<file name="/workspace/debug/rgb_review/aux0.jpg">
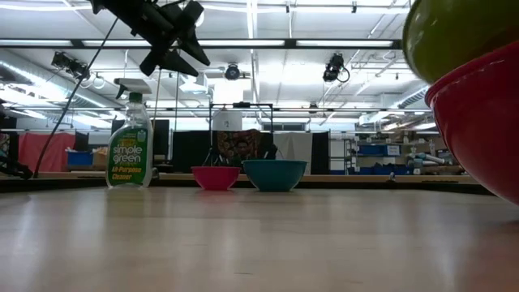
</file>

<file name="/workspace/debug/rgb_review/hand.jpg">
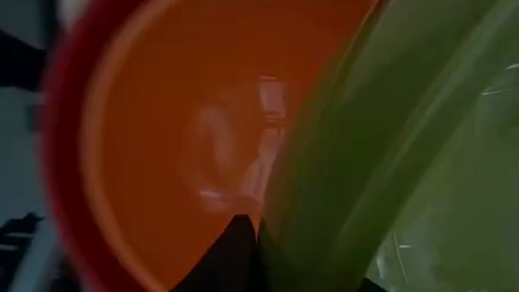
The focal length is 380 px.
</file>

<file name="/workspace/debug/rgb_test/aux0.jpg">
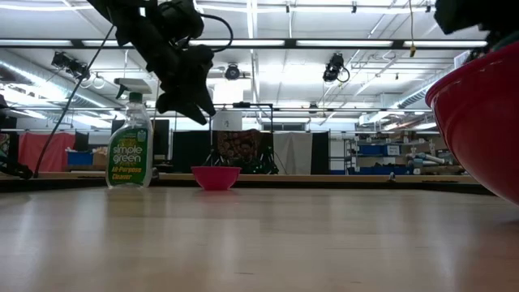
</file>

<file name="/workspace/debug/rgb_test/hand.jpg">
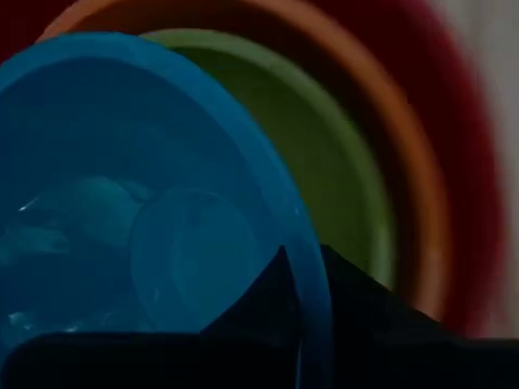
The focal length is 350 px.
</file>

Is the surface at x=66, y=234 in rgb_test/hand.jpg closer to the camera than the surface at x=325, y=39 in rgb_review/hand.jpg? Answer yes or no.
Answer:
yes
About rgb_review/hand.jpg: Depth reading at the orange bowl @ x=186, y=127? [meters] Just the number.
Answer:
0.252
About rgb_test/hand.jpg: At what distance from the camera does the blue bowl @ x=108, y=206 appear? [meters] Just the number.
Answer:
0.155
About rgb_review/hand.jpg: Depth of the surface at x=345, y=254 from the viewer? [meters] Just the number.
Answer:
0.066
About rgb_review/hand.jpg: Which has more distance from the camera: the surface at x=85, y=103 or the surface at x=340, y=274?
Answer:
surface at x=85, y=103
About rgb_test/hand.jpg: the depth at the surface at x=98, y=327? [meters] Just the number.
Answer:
0.155
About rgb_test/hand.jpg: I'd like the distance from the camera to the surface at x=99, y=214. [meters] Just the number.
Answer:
0.156
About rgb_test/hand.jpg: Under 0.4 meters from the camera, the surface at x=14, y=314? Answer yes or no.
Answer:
yes
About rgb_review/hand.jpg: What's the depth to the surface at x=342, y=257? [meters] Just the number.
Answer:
0.066
